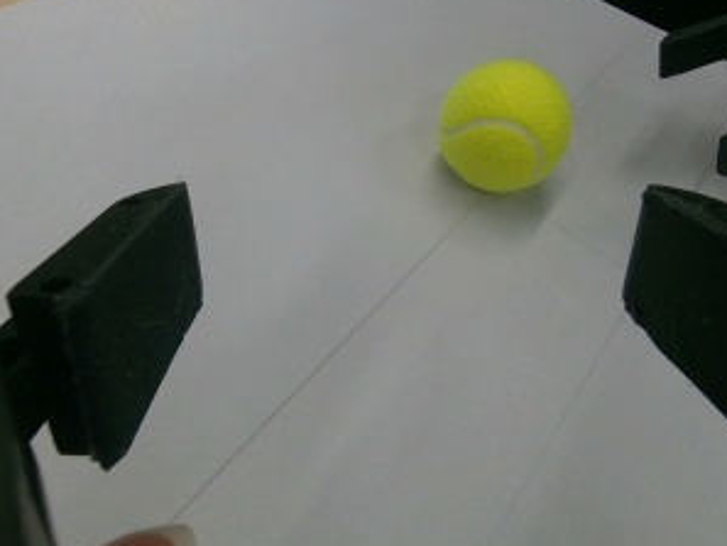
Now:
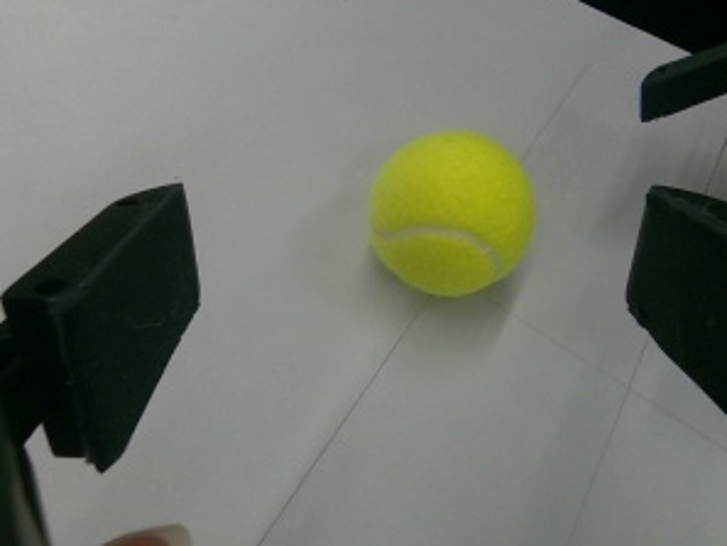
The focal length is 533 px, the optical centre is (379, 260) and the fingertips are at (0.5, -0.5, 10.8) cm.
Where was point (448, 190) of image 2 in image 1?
[506, 92]
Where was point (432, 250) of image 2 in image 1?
[490, 138]
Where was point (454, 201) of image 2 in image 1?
[510, 100]
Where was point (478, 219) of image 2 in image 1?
[529, 114]
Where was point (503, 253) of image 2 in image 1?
[545, 147]
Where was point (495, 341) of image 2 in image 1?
[531, 241]
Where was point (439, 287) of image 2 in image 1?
[491, 179]
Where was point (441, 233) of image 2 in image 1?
[499, 124]
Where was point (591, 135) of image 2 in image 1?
[619, 103]
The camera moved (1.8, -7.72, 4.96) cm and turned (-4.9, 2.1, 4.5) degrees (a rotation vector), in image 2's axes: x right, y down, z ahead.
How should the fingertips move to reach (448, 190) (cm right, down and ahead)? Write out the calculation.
In image 1: (506, 92)
Lens distortion: small
Corrected for the turn = (506, 92) rotated by (4.9, -2.1, -4.5) degrees = (474, 33)
Disparity in y = 33 - 190 = -157 px
Pixels from centre = 33 - 260 = -227 px
Depth = (focal length × move down - pixels from centre × move ahead) / disparity = (533 × (-7.72) - (-227) × 4.96) / (-157) = (-4114.76 - (-1125.92)) / (-157) = -2988.84 / (-157) = 19.0 cm
Right of the camera = (x - centre x) × depth / focal length = (448 - 379) × 19.0 / 533 = 2.5 cm
Down from the camera = (y - centre y) × depth / focal length = (190 - 260) × 19.0 / 533 = -2.5 cm
From the fingertips = (right, down, depth) - fingertips = (2.5, -2.5, 19.0) - (0.5, -0.5, 10.8) = (2.0, -2.0, 8.2) cm
If I closed now, would that point be between the fingertips? no
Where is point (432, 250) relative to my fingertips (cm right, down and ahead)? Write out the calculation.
In image 1: (490, 138)
Lens distortion: small
Corrected for the turn = (490, 138) rotated by (4.9, -2.1, -4.5) degrees = (460, 82)
Disparity in y = 82 - 250 = -168 px
Pixels from centre = 82 - 260 = -178 px
Depth = (focal length × move down - pixels from centre × move ahead) / disparity = (533 × (-7.72) - (-178) × 4.96) / (-168) = (-4114.76 - (-882.88)) / (-168) = -3231.88 / (-168) = 19.2 cm
Right of the camera = (x - centre x) × depth / focal length = (432 - 379) × 19.2 / 533 = 1.9 cm
Down from the camera = (y - centre y) × depth / focal length = (250 - 260) × 19.2 / 533 = -0.4 cm
From the fingertips = (right, down, depth) - fingertips = (1.9, -0.4, 19.2) - (0.5, -0.5, 10.8) = (1.4, 0.1, 8.4) cm
If I closed now, would that point be between the fingertips? no
